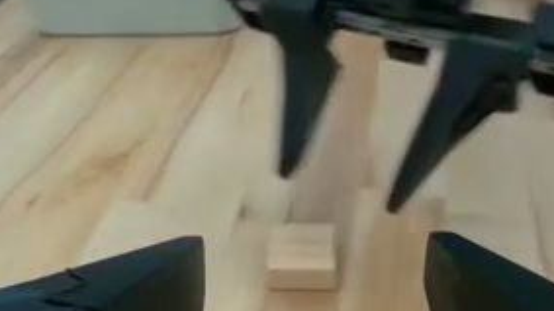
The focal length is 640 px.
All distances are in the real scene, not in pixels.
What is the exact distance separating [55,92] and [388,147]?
0.768 ft

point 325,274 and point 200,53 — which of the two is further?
point 200,53

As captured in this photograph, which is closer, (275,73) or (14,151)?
(14,151)

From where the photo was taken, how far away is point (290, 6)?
0.29m

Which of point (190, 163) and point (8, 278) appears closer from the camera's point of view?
point (8, 278)

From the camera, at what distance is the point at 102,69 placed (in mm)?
468

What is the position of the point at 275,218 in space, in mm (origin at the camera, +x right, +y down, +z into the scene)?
(-1, 32, 331)

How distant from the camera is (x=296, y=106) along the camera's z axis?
0.29 m

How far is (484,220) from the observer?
324mm

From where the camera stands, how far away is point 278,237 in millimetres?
299

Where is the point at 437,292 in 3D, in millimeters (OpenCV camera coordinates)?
(25, 21, 99)

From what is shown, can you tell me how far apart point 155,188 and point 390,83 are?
0.18 meters

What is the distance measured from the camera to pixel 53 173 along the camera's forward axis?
1.208 ft

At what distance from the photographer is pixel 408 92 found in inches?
16.63

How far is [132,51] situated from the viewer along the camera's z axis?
48.6 centimetres

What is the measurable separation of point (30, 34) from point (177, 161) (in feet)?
0.76

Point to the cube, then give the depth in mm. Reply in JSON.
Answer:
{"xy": [304, 255], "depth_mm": 289}
